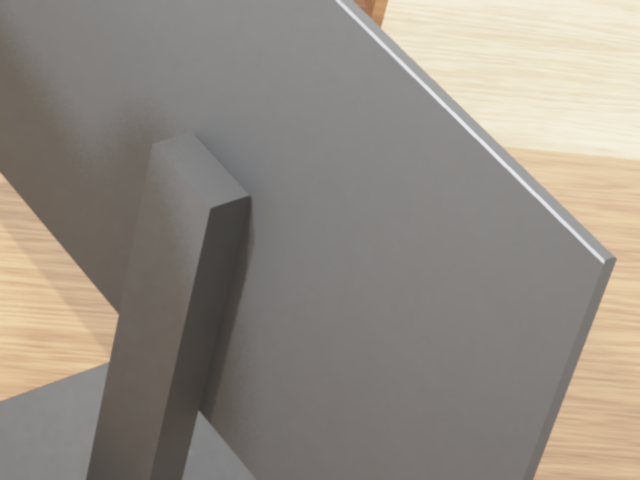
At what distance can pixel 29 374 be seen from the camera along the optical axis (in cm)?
152.1

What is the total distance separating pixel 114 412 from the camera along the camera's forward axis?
4.569ft

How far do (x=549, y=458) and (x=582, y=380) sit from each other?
8.2cm

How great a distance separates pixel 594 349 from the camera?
1643mm

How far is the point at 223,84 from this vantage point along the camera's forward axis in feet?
4.103

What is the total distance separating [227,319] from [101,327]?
0.268 meters

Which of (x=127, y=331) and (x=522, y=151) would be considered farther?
(x=522, y=151)

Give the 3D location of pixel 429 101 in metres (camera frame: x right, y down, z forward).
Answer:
(0.050, -0.064, 1.113)

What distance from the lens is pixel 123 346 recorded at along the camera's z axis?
4.467 feet

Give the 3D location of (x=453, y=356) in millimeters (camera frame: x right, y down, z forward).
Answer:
(64, 56, 1154)

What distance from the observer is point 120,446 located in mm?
1398

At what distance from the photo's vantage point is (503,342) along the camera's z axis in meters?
1.119

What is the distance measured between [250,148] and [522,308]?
210 mm

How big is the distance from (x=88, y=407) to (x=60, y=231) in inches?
4.82

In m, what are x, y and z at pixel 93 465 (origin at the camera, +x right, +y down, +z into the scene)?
(-0.134, 0.134, 1.433)

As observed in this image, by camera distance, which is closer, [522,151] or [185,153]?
[185,153]

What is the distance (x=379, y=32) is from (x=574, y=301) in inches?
6.51

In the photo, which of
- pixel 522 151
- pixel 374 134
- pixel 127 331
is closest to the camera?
pixel 374 134

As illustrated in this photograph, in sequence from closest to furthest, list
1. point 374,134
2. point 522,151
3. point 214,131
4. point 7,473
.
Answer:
point 374,134 → point 214,131 → point 7,473 → point 522,151

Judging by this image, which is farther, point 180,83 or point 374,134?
point 180,83

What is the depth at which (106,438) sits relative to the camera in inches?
55.50

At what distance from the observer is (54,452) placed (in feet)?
4.800

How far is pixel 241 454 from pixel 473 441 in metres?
0.218
